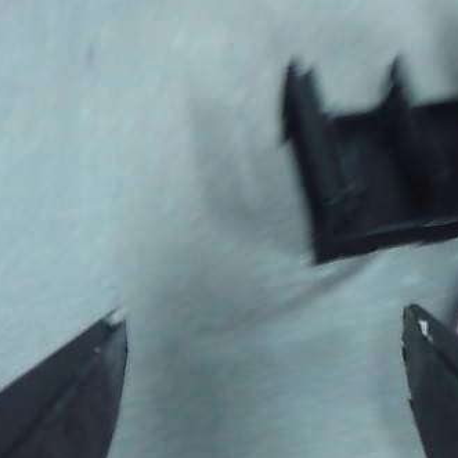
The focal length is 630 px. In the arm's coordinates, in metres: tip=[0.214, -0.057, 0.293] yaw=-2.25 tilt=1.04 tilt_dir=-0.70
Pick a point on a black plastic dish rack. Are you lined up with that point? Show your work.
Black plastic dish rack: at (399, 172)
Going straight down, the gripper lands: below the picture
Offset right in the picture ≈ 0.104 m
Offset up in the picture ≈ 0.236 m
Picture right, in the arm's axes = (cos(yaw), sin(yaw)) = (cos(-2.25), sin(-2.25)) = (-0.628, -0.778)
Picture up, in the arm's axes = (-sin(yaw), cos(yaw)) = (0.778, -0.628)
Move = offset right × picture right + offset up × picture up = 0.104 × (-0.628, -0.778) + 0.236 × (0.778, -0.628) = (0.118, -0.229) m
New position = tip + move = (0.214, -0.057) + (0.118, -0.229) = (0.332, -0.286) m
Distance to move = √(0.118² + (-0.229)²) = 0.258 m
Lined up (within 0.02 m)? 0.258 ≥ 0.02, so no
